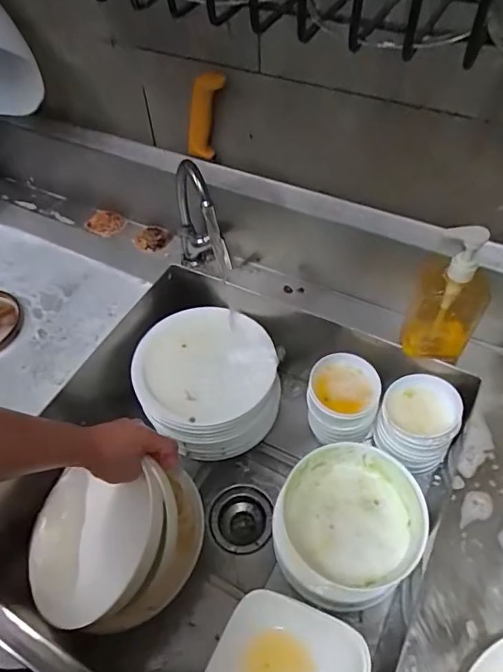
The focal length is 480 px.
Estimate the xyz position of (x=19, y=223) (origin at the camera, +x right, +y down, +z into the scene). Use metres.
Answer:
(-0.517, -0.250, 1.068)

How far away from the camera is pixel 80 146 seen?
876mm

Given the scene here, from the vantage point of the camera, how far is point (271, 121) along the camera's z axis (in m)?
0.673

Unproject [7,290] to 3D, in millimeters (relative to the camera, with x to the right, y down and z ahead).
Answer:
(-504, -95, 988)

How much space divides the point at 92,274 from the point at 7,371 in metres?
0.255

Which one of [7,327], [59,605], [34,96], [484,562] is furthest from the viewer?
[7,327]

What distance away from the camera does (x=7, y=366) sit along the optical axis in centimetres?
85.1

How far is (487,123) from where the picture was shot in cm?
52.4

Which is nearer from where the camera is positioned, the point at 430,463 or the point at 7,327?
the point at 430,463

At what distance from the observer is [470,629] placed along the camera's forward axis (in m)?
0.509

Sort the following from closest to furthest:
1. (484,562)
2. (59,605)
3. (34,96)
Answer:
(484,562) < (59,605) < (34,96)

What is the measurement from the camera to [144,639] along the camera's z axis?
27.16 inches

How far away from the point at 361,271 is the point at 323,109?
0.251 metres

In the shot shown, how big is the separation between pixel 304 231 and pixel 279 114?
182 mm

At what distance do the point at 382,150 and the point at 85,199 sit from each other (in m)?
0.653

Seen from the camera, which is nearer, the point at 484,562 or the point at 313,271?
the point at 484,562

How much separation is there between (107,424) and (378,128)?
1.733ft

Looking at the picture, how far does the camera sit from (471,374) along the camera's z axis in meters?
0.695

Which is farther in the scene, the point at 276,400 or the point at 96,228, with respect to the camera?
the point at 96,228

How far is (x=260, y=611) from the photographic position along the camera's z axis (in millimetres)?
533

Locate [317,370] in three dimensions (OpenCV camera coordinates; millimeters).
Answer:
(106, 56, 771)

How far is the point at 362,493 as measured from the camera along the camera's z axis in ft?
2.279

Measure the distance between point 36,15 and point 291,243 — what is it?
20.96 inches
